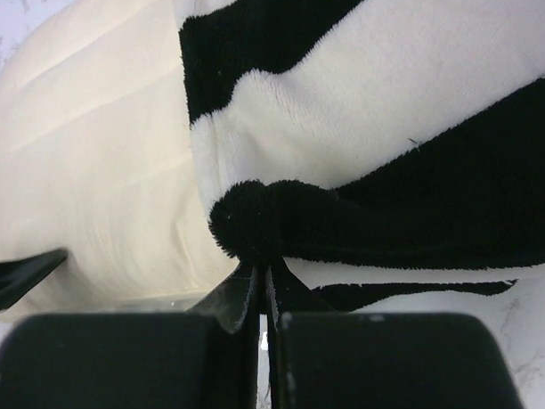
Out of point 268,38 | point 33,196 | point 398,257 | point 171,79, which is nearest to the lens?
point 398,257

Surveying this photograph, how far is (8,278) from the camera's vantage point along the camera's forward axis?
23.3 centimetres

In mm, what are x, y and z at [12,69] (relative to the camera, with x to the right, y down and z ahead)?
(-258, -134, 337)

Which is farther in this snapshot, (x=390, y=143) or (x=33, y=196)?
(x=33, y=196)

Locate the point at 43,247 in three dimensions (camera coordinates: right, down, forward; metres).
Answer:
(-0.180, 0.033, 0.268)

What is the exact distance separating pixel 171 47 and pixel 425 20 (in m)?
0.161

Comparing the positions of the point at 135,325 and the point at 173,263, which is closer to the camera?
the point at 135,325

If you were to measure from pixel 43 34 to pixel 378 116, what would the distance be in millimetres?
332

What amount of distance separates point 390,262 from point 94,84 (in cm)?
25.2

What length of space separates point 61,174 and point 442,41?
0.887ft

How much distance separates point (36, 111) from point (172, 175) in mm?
173

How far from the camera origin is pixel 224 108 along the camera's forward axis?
0.620 feet

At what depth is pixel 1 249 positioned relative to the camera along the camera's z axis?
289 millimetres

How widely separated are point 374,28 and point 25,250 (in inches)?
11.78

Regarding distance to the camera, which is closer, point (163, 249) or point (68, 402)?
point (68, 402)

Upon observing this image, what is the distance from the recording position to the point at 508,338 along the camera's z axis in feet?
0.659

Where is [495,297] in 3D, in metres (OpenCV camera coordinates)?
(0.132, 0.055, 0.206)

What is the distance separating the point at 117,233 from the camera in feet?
0.771

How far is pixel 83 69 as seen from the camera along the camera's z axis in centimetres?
27.8

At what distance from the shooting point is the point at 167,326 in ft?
0.111

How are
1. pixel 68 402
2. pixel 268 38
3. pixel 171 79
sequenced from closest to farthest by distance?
pixel 68 402 < pixel 268 38 < pixel 171 79

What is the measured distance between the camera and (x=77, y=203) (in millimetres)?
254

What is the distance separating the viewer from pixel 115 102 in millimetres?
253
